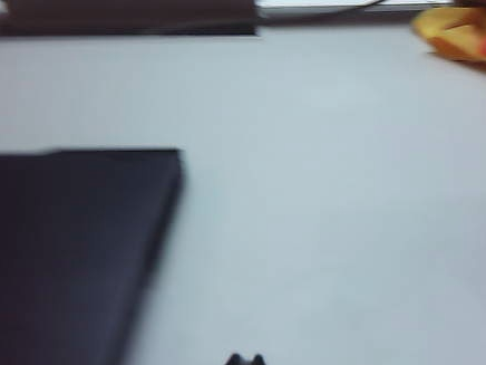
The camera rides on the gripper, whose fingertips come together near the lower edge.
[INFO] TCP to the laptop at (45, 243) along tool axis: 0.165 meters
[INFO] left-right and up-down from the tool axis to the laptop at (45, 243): 0.139 meters left, 0.118 meters down
